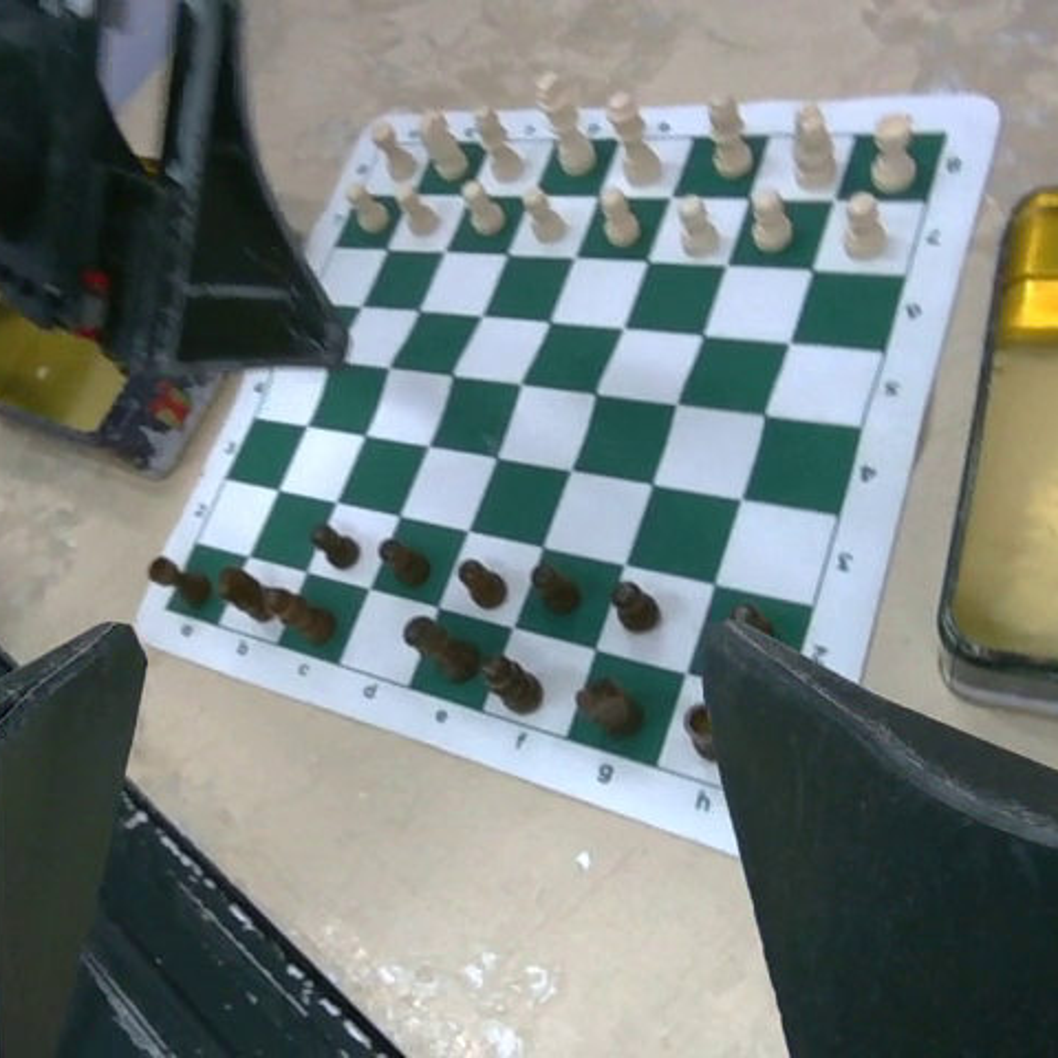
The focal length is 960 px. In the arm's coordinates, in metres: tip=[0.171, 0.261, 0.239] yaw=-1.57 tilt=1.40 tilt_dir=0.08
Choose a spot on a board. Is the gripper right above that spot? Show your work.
Board: pixel (622, 413)
Going straight down, the gripper lands at: (708, 864)
Gap right in the image ≈ -0.010 m
Gap up in the image ≈ 0.189 m
Image right, in the arm's axes = (cos(yaw), sin(yaw)) = (cos(-1.57), sin(-1.57)) = (0.001, -1.000)
Image up, in the arm's axes = (-sin(yaw), cos(yaw)) = (1.000, 0.001)
Move = gap right × image right + gap up × image up = -0.010 × (0.001, -1.000) + 0.189 × (1.000, 0.001) = (0.189, 0.010) m
Goal = tip + move = (0.171, 0.261) + (0.189, 0.010) = (0.360, 0.271) m
Distance to move = √(0.189² + 0.010²) = 0.189 m
Lined up (within 0.02 m)? 0.189 ≥ 0.02, so no
